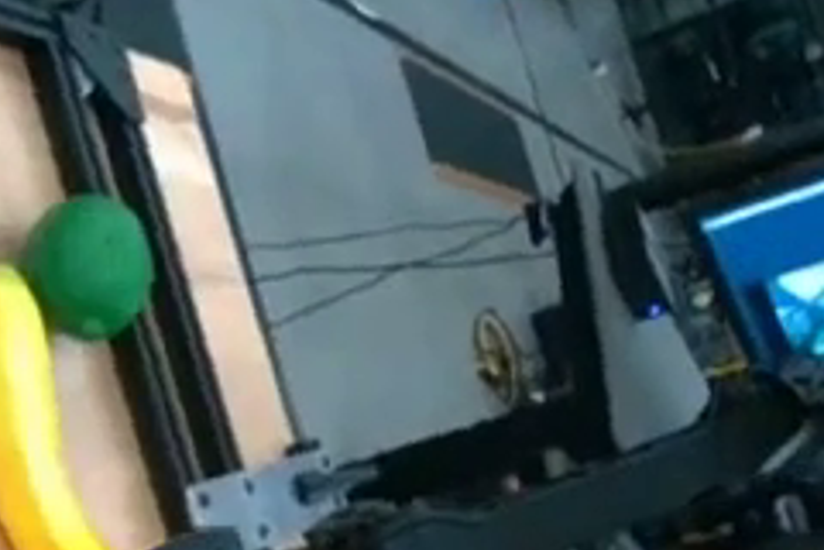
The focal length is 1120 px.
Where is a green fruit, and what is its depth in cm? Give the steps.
Position in the image: (84, 262)
Opposite edges: (60, 204), (121, 327)
Apparent size = √((121 − 60)² + (327 − 204)²) = 137 px
True size ≈ 7.2 cm
Distance from the camera = focal length × true size ÷ apparent size = 1120 × 7.2 ÷ 137 = 58.9 cm
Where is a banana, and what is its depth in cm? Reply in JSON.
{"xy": [60, 548], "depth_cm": 53.5}
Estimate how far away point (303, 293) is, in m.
2.688
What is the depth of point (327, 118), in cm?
312.7
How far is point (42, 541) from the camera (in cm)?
53.2
